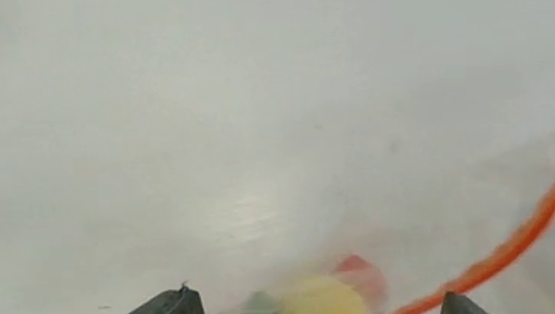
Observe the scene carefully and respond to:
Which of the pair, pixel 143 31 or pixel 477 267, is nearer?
pixel 143 31

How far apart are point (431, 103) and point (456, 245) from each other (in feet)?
0.421

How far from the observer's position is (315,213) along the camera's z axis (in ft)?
1.605

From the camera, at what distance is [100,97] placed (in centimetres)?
43.8

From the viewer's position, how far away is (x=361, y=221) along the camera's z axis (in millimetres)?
507

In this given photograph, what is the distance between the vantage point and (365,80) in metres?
0.554

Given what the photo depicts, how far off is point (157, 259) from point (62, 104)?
0.110 m

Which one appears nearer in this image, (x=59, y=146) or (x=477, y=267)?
(x=59, y=146)

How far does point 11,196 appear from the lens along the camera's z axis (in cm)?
39.2

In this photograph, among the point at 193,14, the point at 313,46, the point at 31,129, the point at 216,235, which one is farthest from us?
the point at 313,46

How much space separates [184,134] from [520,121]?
35.0cm

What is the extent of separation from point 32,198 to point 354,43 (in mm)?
289

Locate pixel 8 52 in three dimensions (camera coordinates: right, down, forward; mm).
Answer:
(-158, -60, 419)

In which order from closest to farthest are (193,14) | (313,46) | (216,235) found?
(216,235) → (193,14) → (313,46)

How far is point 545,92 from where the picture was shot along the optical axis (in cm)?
67.3

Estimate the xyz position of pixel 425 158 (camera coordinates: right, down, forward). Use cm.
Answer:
(12.7, 0.2, 56.1)

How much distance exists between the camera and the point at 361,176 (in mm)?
521

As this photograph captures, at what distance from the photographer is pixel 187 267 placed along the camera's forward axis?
429 mm

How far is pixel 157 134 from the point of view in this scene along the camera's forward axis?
17.67 inches

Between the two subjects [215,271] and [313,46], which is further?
[313,46]

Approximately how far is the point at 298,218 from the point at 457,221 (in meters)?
0.159

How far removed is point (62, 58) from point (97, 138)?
54mm

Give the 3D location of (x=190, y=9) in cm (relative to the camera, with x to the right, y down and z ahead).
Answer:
(-5.9, -10.3, 49.2)
